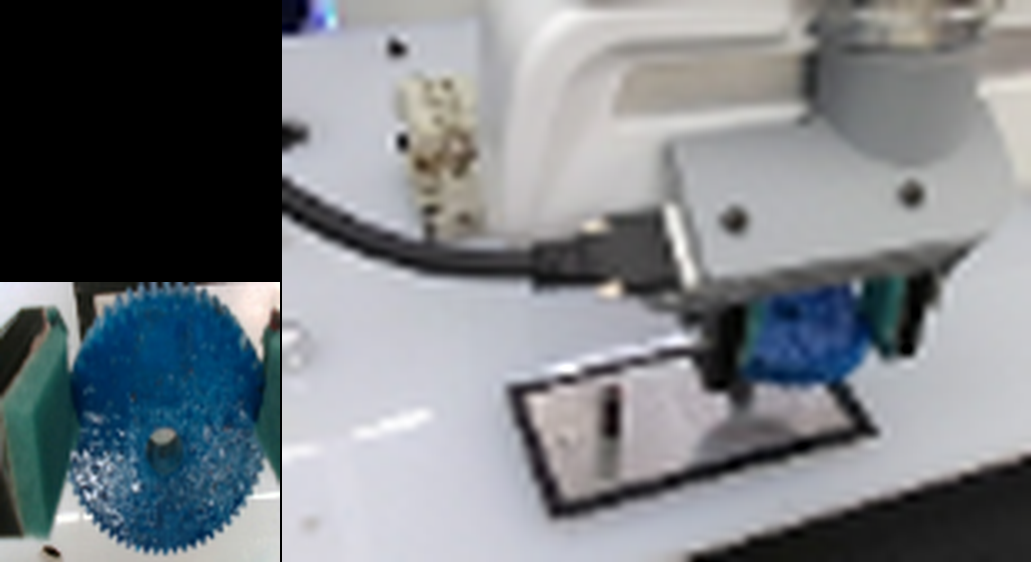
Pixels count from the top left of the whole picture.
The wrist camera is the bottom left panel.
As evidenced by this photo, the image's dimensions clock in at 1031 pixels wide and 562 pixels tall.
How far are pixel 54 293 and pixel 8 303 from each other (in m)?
0.070

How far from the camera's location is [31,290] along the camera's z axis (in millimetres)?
324

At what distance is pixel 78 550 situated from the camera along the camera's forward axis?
30.2 centimetres

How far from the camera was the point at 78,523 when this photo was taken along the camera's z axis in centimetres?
31.4

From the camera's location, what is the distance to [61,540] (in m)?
0.306

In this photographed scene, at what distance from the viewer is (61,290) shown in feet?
1.054

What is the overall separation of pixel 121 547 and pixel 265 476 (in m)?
0.213

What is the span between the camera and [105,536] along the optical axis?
12.14 inches

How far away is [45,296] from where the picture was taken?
323 mm

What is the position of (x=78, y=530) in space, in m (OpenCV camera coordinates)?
(-0.083, 0.141, 0.310)

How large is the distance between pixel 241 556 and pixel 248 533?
0.031 metres

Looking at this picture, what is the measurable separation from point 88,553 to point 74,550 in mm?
18

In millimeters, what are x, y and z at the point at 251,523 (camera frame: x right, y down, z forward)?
(146, 134, 306)

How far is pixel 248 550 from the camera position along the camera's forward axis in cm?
29.3

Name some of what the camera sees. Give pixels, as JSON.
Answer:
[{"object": "blue gear", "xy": [158, 423]}]
